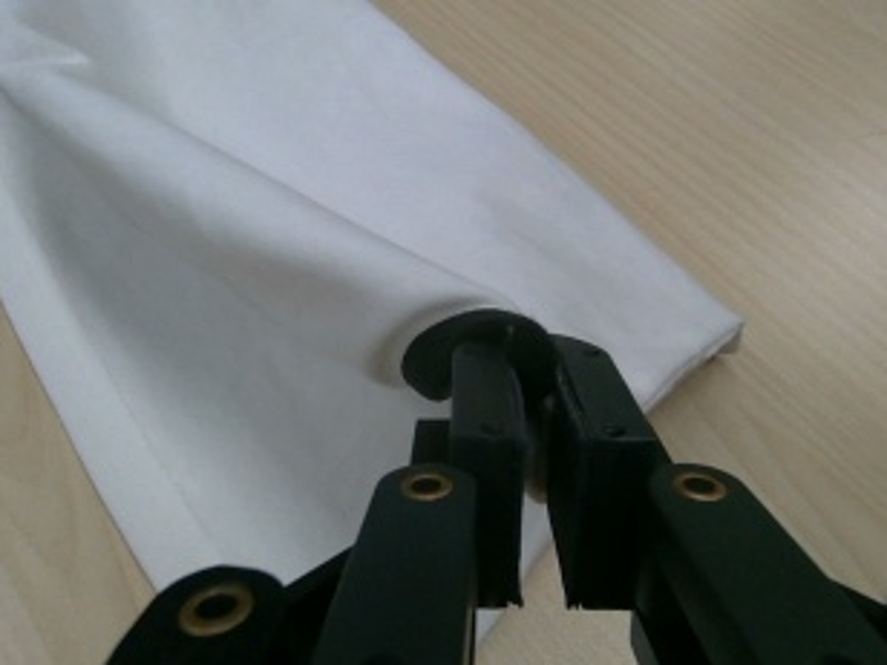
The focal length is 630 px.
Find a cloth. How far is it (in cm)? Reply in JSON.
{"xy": [249, 194], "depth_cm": 16.1}
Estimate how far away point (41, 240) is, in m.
0.226
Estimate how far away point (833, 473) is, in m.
0.195
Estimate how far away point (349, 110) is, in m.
0.265
